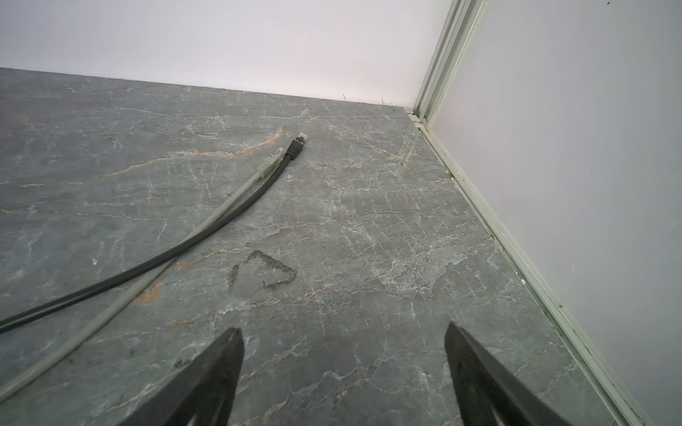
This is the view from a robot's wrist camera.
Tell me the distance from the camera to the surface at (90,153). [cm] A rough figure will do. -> 23 centimeters.
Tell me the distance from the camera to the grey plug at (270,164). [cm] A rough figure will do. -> 25 centimeters.
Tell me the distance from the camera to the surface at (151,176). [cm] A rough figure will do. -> 23 centimeters.
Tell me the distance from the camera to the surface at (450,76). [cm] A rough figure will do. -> 42 centimeters.
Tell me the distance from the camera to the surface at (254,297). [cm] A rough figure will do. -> 17 centimeters.
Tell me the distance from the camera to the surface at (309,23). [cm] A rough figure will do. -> 36 centimeters.
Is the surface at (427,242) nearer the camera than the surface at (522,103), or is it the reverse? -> The surface at (427,242).
